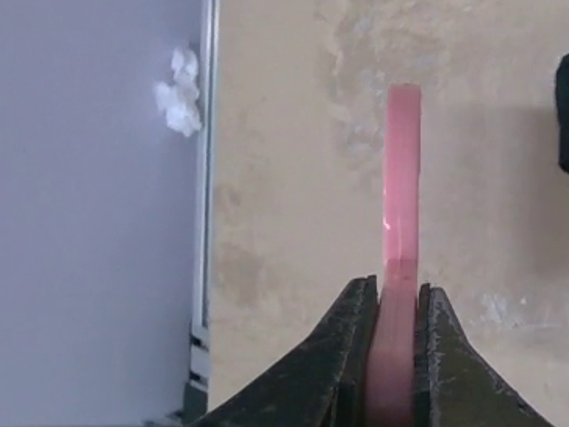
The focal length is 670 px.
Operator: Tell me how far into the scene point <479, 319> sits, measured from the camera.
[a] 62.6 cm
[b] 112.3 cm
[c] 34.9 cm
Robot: [c]
